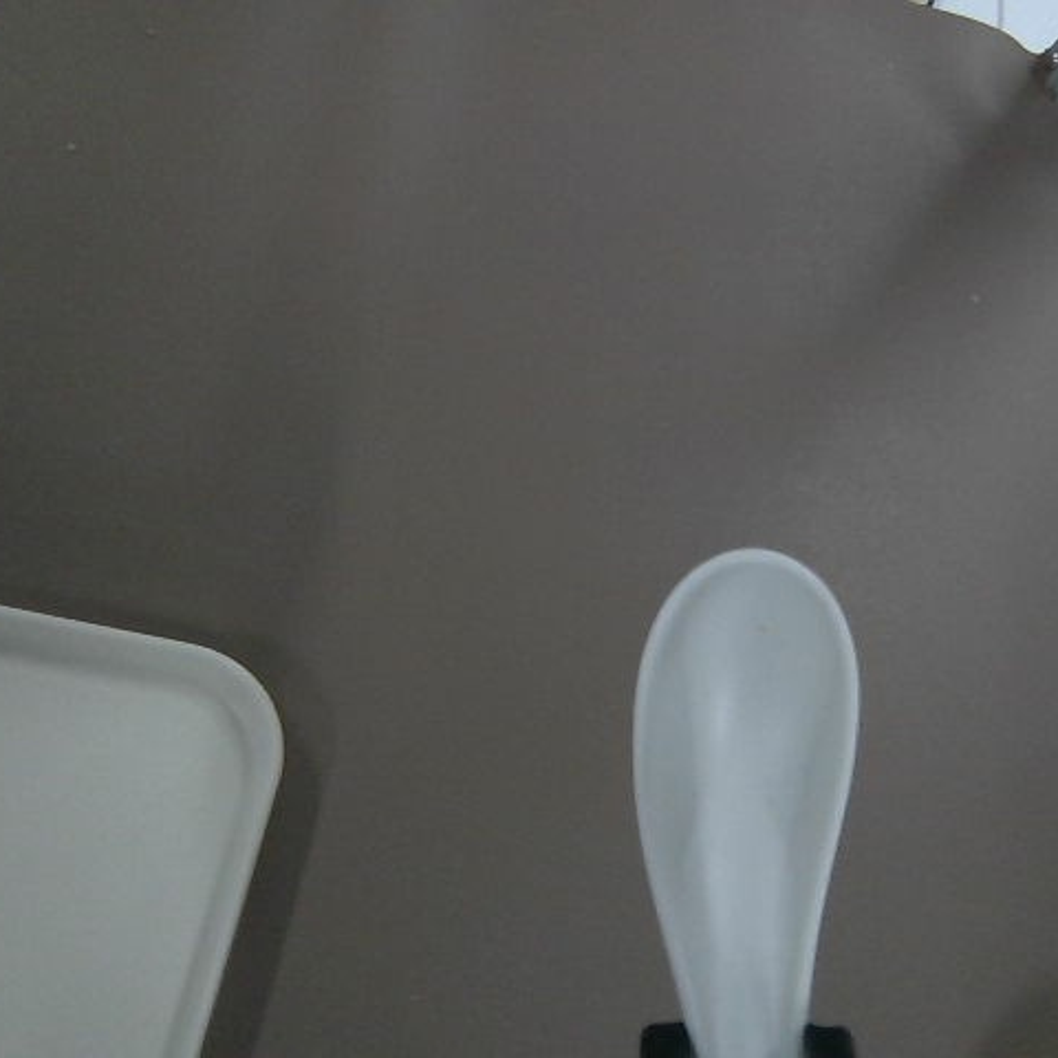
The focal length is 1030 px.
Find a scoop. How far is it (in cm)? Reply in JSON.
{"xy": [750, 688], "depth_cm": 18.6}
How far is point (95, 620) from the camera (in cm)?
30.5
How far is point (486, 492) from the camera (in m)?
0.35
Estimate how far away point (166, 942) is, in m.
0.28
